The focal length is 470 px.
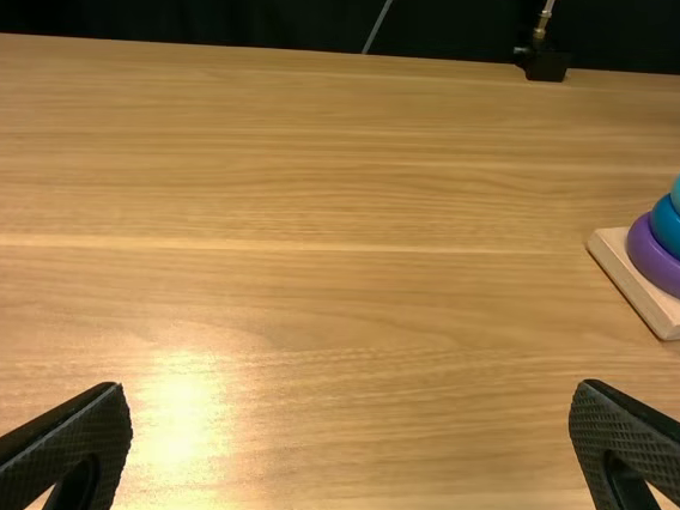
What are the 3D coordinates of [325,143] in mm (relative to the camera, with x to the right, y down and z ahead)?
(-13, -99, 413)

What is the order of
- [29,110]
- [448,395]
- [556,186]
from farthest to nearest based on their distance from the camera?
1. [29,110]
2. [556,186]
3. [448,395]

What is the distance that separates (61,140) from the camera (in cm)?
38.6

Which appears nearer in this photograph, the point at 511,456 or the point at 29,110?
the point at 511,456

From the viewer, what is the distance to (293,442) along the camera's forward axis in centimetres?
21.6

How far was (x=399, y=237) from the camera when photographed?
0.327m

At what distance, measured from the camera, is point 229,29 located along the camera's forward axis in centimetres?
56.7

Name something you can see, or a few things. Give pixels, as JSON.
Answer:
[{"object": "purple ring", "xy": [666, 269]}]

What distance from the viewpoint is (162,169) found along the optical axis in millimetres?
367

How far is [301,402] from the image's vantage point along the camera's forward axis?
0.230 m

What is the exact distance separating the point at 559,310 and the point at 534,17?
0.453m

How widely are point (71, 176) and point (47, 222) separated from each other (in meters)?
0.054

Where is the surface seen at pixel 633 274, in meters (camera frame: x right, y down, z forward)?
(0.183, 0.012, 0.287)

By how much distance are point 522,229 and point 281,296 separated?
18.6cm

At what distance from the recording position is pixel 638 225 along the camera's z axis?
11.65 inches

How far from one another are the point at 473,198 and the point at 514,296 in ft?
0.336

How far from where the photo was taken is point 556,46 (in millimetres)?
549

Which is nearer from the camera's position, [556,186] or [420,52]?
[556,186]
